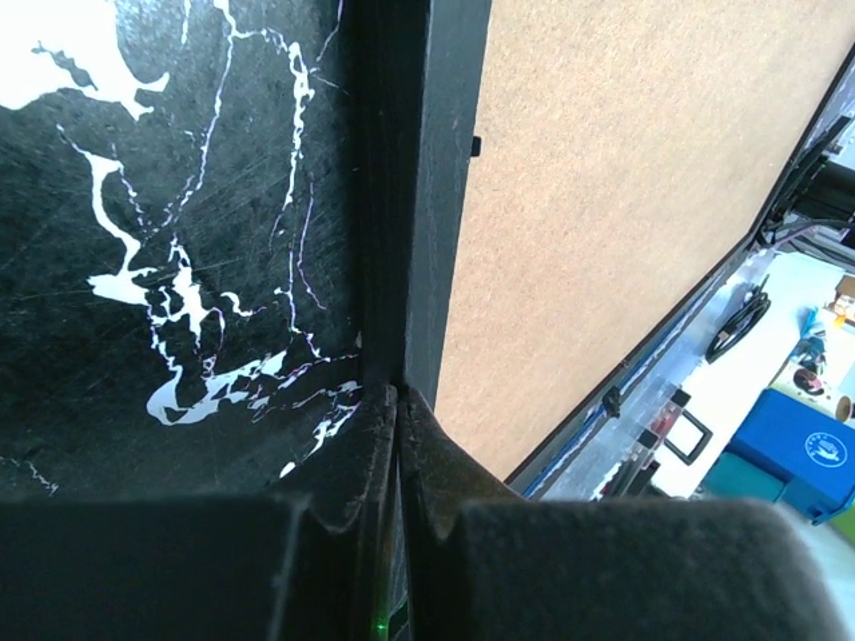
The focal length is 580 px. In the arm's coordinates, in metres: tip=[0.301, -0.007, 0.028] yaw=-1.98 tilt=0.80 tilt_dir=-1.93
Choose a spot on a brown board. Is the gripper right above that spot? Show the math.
Brown board: pixel (649, 99)
Spot straight below the gripper: (365, 370)
Error right in the picture: about 0.118 m
Error up in the picture: about 0.036 m
Picture right, in the arm's axes = (cos(yaw), sin(yaw)) = (cos(-1.98), sin(-1.98)) = (-0.398, -0.917)
Picture up, in the arm's axes = (-sin(yaw), cos(yaw)) = (0.917, -0.398)
Move = error right * picture right + error up * picture up = 0.118 * (-0.398, -0.917) + 0.036 * (0.917, -0.398) = (-0.014, -0.123) m
Goal = tip + move = (0.301, -0.007) + (-0.014, -0.123) = (0.287, -0.130) m
Length of the move = sqrt((-0.014)^2 + (-0.123)^2) = 0.124 m
Lined up (within 0.02 m)? 0.124 >= 0.02, so no
